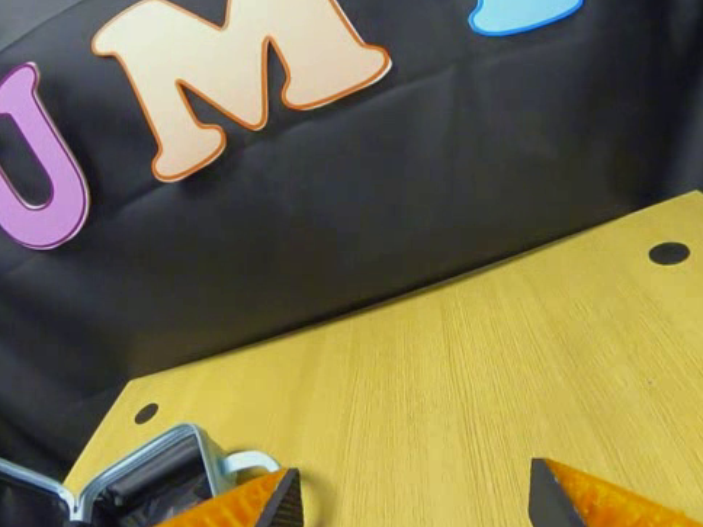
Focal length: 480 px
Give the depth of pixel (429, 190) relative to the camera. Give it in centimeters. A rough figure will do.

Measured from the camera, pixel (429, 190) is 62 cm away.

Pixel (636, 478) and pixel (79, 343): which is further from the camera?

As for pixel (636, 478) and pixel (79, 343), the farther away is pixel (79, 343).

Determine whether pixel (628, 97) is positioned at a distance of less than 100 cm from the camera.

yes

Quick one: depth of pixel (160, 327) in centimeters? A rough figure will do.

The depth of pixel (160, 327) is 72 cm.

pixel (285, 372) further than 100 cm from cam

no

